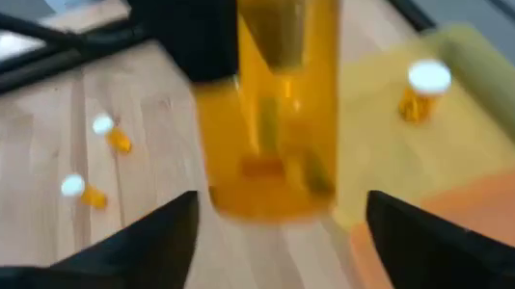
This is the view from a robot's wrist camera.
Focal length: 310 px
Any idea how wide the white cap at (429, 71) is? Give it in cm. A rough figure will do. 5 centimetres
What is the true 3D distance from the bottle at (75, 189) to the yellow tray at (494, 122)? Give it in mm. 515 millimetres
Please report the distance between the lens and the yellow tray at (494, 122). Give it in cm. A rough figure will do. 38 centimetres
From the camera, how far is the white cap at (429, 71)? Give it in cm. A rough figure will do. 36 centimetres
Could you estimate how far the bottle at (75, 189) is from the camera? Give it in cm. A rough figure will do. 37 centimetres
